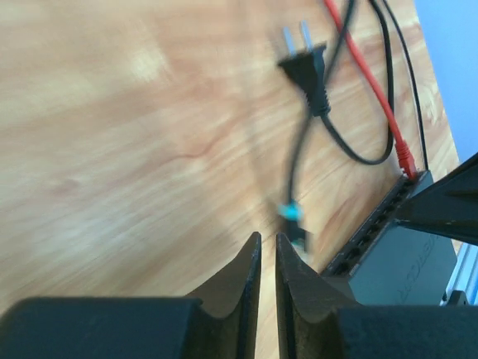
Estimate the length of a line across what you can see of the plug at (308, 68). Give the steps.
Physical size ≈ 2.6 cm
Edge pixels: (283, 70), (324, 68)
Size in the image = √((324 − 283)² + (70 − 68)²) = 41 px
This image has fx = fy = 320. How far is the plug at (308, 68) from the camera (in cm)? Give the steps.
Depth = focal length × physical size ÷ size in the image = 320 × 2.6 ÷ 41 = 20.3 cm
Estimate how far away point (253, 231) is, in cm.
17.5
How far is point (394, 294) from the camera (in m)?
0.22
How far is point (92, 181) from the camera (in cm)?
12.4
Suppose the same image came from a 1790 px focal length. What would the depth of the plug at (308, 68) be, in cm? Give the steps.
Depth = focal length × physical size ÷ size in the image = 1790 × 2.6 ÷ 41 = 113.5 cm
